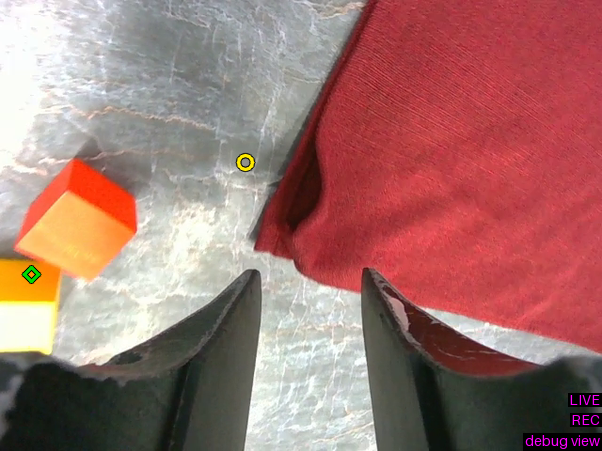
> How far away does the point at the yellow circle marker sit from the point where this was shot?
16.2 cm
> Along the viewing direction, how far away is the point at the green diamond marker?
14.5 cm
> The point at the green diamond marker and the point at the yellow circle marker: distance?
8.6 cm
